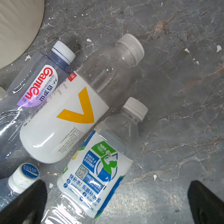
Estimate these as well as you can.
Given the gripper's current pointing direction, how far ahead of the fingertips is the white bottle at pixel (64, 116)?
3.3 in
From where this photo was taken, how far away is the blue-green-labelled bottle at pixel (97, 171)?
6.3 in
Right or left: which way to slide the gripper toward the blue-green-labelled bottle at pixel (97, 171)?
Left
Shift the hand to face the purple-label bottle at pixel (35, 88): how much over and up or down?
4.2 in to the left, 0.6 in up
what sideways move puts the gripper in line with the white bottle at pixel (64, 116)?
2.3 in to the left
